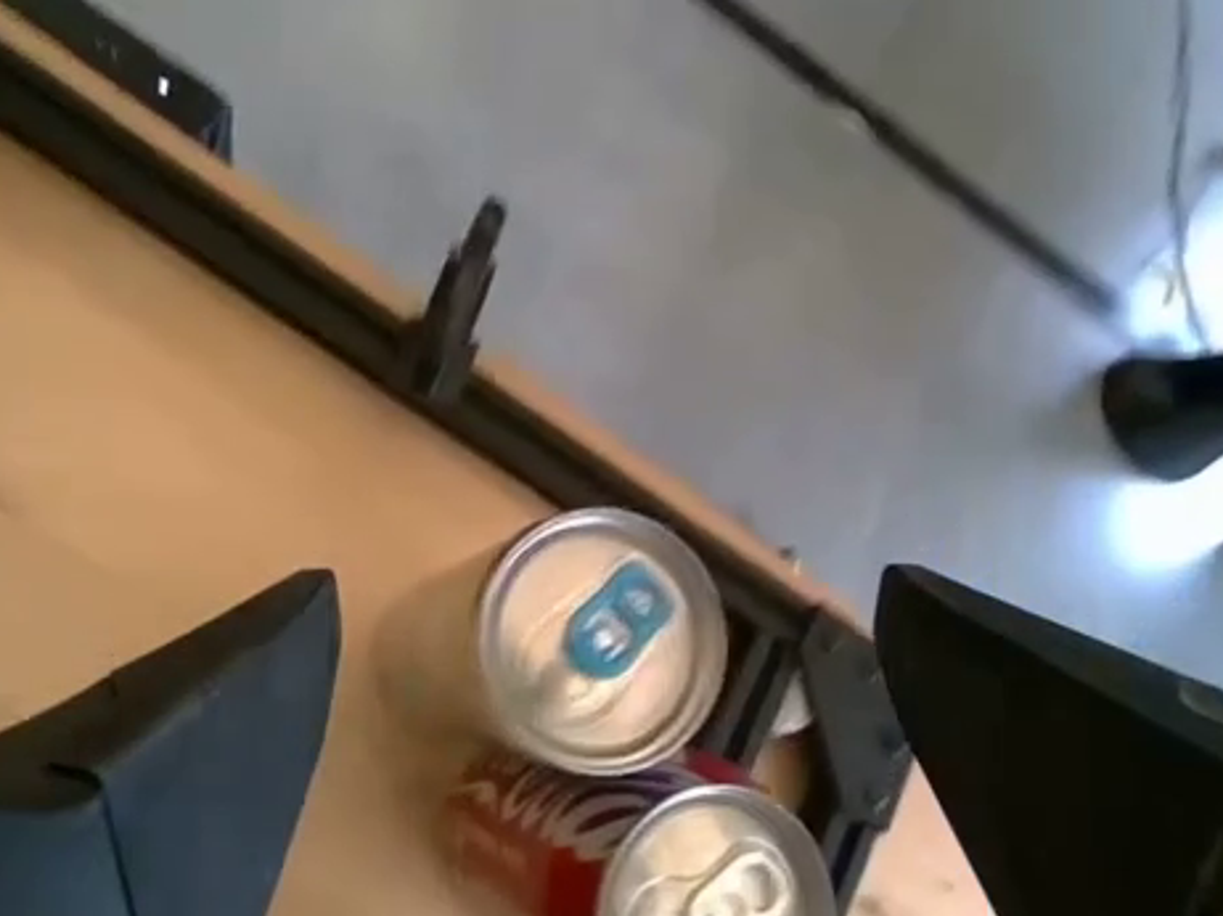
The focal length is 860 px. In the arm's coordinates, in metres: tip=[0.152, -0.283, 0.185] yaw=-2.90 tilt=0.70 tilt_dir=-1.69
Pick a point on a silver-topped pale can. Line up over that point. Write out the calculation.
Silver-topped pale can: at (599, 636)
Going straight down, the gripper lands at: (488, 662)
Offset right in the image ≈ 0.023 m
Offset up in the image ≈ 0.006 m
Image right, in the arm's axes = (cos(yaw), sin(yaw)) = (cos(-2.90), sin(-2.90)) = (-0.971, -0.239)
Image up, in the arm's axes = (-sin(yaw), cos(yaw)) = (0.239, -0.971)
Move = offset right × image right + offset up × image up = 0.023 × (-0.971, -0.239) + 0.006 × (0.239, -0.971) = (-0.021, -0.011) m
Target = tip + move = (0.152, -0.283) + (-0.021, -0.011) = (0.131, -0.294) m
Length of the move = √((-0.021)² + (-0.011)²) = 0.024 m
Lined up to begin with (within 0.02 m)? 0.024 ≥ 0.02, so no
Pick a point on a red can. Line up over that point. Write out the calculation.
Red can: at (710, 888)
Going straight down, the gripper lands at: (488, 662)
Offset right in the image ≈ 0.050 m
Offset up in the image ≈ -0.045 m
Image right, in the arm's axes = (cos(yaw), sin(yaw)) = (cos(-2.90), sin(-2.90)) = (-0.971, -0.239)
Image up, in the arm's axes = (-sin(yaw), cos(yaw)) = (0.239, -0.971)
Move = offset right × image right + offset up × image up = 0.050 × (-0.971, -0.239) + (-0.045) × (0.239, -0.971) = (-0.059, 0.032) m
Target = tip + move = (0.152, -0.283) + (-0.059, 0.032) = (0.093, -0.251) m
Length of the move = √((-0.059)² + 0.032²) = 0.067 m
Lined up to begin with (within 0.02 m)? 0.067 ≥ 0.02, so no
